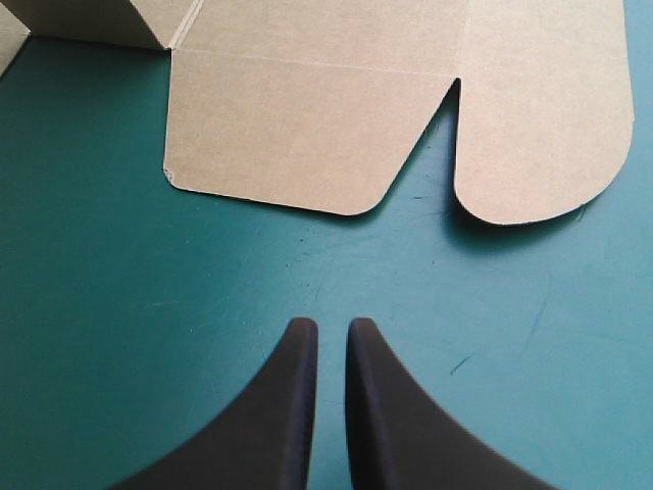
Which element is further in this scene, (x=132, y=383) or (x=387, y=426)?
(x=132, y=383)

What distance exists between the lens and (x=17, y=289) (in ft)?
0.808

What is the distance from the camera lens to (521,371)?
210mm

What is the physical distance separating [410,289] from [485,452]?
16.5 cm

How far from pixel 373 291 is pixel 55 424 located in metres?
0.148

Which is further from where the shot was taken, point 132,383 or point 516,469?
point 132,383

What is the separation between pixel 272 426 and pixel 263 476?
1.3 cm

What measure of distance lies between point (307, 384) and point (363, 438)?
0.044 ft

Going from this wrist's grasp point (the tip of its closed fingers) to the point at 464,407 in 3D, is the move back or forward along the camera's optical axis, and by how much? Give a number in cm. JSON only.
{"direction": "forward", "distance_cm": 8.3}

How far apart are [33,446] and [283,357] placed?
0.175m

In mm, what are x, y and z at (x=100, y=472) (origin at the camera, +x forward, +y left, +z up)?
(207, 91, -102)

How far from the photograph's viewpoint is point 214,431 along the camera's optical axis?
73mm

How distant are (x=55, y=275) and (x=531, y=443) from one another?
0.742 feet

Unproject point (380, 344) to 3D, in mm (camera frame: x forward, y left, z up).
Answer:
(103, -11, -25)

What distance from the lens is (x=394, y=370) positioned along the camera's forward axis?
93mm

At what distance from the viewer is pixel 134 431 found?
0.214 m

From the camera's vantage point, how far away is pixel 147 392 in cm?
22.1

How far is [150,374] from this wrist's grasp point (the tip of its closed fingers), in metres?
0.134

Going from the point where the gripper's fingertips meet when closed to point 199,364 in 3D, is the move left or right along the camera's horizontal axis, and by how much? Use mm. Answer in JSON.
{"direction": "left", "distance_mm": 58}

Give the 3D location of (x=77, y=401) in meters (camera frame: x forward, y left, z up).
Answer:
(0.221, 0.108, -0.078)

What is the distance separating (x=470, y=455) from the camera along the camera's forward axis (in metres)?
0.068

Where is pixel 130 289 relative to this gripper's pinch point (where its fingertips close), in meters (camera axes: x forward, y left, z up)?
(0.122, 0.096, -0.001)

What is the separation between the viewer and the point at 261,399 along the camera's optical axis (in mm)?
82

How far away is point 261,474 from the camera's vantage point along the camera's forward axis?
0.061 metres

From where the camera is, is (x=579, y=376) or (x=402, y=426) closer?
(x=402, y=426)
